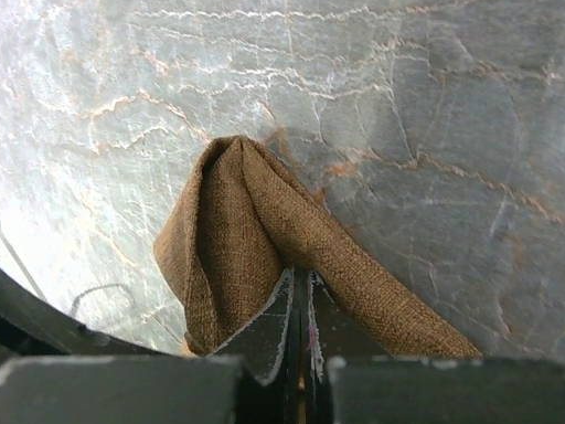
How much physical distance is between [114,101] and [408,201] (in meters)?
0.182

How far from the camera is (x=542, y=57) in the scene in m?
0.087

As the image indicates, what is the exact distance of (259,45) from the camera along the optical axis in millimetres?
146

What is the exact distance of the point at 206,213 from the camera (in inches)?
5.85

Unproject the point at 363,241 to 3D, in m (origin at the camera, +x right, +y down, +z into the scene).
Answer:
(0.025, 0.009, 0.134)

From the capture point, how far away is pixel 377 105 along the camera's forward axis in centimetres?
11.8

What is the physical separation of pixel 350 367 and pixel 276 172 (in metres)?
0.118

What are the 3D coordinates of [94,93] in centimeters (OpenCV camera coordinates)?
(-10.8, -6.8, 25.4)

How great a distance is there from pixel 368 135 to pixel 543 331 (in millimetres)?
68

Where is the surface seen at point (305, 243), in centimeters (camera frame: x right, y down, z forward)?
(0.7, 1.0, 13.8)

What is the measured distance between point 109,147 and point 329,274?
17.8 centimetres

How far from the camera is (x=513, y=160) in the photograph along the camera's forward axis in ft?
0.313

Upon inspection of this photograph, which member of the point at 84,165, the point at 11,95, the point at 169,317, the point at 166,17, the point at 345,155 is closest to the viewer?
the point at 345,155

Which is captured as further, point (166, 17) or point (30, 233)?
point (30, 233)

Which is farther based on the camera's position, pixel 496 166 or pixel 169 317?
pixel 169 317

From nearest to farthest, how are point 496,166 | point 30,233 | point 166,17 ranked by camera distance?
1. point 496,166
2. point 166,17
3. point 30,233

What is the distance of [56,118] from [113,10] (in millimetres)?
127

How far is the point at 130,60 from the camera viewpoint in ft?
0.699

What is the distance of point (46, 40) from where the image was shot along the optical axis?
0.288 meters

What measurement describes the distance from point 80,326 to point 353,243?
3.27 inches

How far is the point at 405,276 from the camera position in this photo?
0.411ft

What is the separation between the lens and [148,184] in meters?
0.232

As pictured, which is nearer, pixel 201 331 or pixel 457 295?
pixel 457 295
